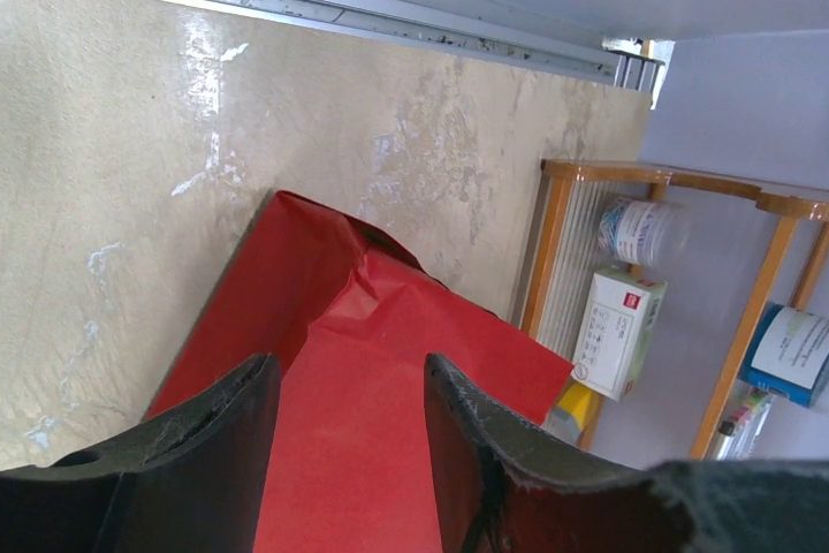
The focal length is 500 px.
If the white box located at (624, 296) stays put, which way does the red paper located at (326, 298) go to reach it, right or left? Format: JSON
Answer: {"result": "right"}
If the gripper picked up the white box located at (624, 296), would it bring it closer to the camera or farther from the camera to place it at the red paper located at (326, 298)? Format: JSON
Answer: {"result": "closer"}
